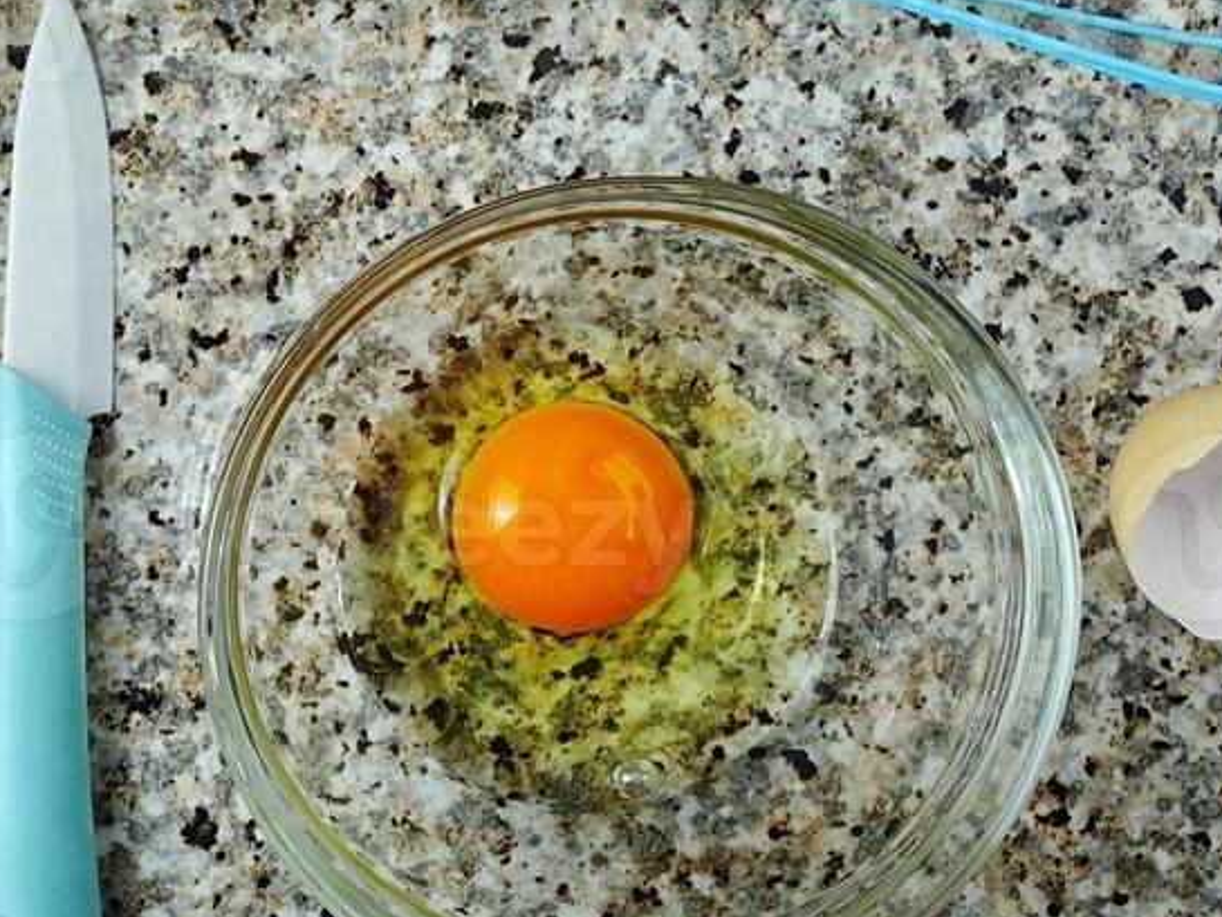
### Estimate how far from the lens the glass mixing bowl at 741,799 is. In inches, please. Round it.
21 in

